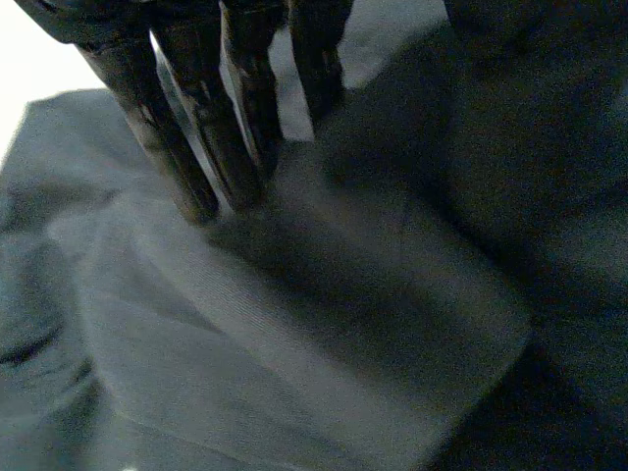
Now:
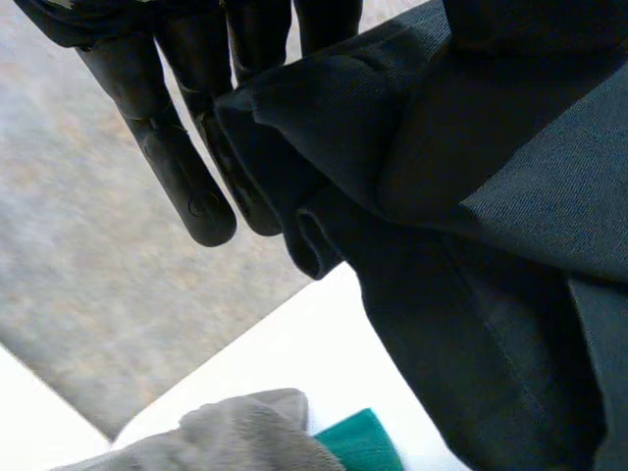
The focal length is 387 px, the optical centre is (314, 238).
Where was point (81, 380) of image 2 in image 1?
out of view
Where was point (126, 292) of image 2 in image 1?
out of view
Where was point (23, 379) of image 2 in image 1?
out of view
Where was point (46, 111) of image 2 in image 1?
out of view
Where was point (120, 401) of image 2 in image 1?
out of view
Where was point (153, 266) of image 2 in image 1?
out of view
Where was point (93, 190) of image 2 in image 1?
out of view
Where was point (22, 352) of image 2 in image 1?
out of view
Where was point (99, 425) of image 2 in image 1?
out of view
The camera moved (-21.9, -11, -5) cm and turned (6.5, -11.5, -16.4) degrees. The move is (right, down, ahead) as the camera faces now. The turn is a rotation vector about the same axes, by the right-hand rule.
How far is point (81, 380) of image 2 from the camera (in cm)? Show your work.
In image 1: out of view, so can't triangulate
Depth by eye: about 62.8 cm
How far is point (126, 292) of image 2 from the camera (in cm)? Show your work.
In image 1: out of view, so can't triangulate
Depth by eye: about 62.7 cm
